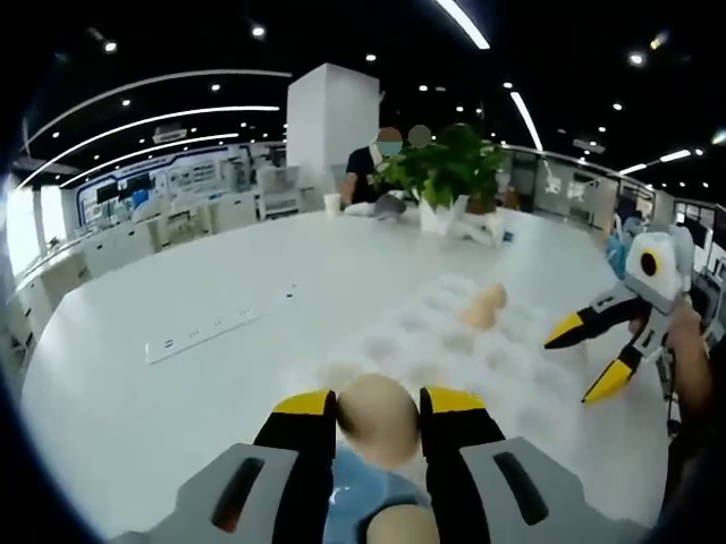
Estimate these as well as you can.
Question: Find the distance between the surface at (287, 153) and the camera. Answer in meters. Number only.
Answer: 3.239

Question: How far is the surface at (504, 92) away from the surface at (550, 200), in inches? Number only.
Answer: 119.3

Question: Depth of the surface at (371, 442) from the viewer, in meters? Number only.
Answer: 0.088

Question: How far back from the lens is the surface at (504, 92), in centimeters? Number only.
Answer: 271.7

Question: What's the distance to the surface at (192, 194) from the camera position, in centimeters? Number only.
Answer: 217.1

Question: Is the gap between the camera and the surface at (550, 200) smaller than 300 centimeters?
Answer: No

